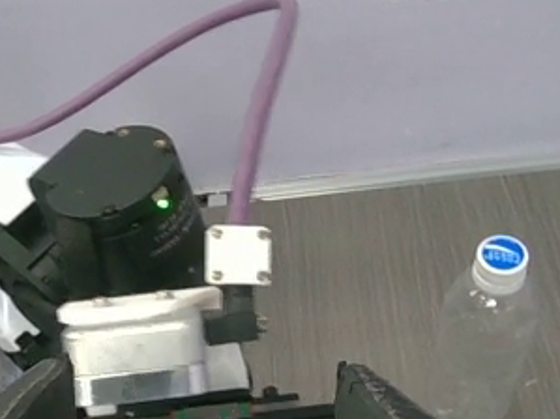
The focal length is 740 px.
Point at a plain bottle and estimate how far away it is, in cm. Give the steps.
Location: (487, 328)
Edge pixels: (441, 322), (531, 347)
Apparent size = √((531 - 441)² + (347 - 322)²) = 93 px
Physical size ≈ 6.1 cm
Depth = focal length · physical size / apparent size = 740 · 6.1 / 93 = 48.5 cm
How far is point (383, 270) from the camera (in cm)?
70.7
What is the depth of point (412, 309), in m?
0.674
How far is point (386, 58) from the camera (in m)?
0.729
